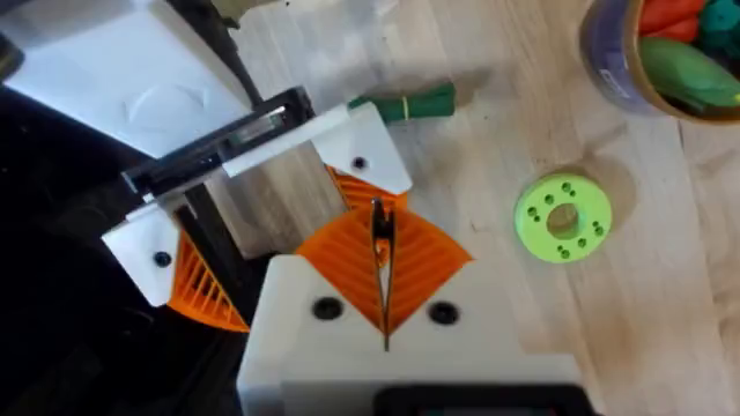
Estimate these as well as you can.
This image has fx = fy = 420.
Question: What's the grasp width for the bright green disc?
Answer: About 3.4 inches.

Question: Do you think the bucket or the bright green disc is closer to the camera?
Answer: The bucket.

Question: what is distance of the dark green vegetable to the camera
Answer: About 14.7 inches.

